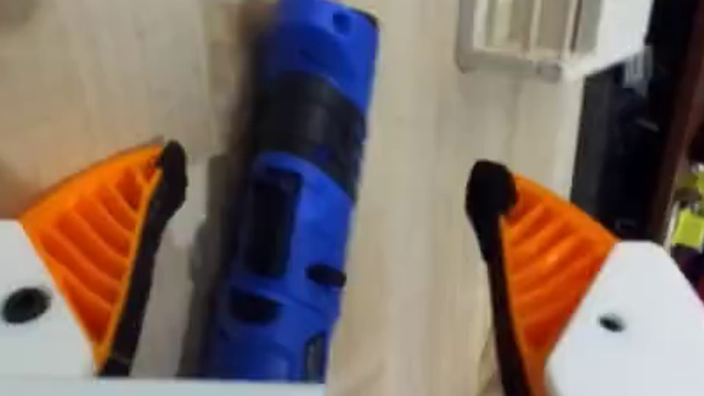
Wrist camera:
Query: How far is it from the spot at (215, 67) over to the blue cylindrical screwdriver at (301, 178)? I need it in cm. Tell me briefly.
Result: It comes to 4.6 centimetres.
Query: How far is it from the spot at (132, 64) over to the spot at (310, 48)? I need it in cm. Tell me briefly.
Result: It comes to 5.5 centimetres.
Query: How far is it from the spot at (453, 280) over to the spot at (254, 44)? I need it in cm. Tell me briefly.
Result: It comes to 21.7 centimetres.
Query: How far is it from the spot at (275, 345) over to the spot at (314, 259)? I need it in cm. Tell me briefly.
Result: It comes to 3.0 centimetres.
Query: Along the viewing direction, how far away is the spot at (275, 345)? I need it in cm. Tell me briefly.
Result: It's roughly 21.0 centimetres from the lens.
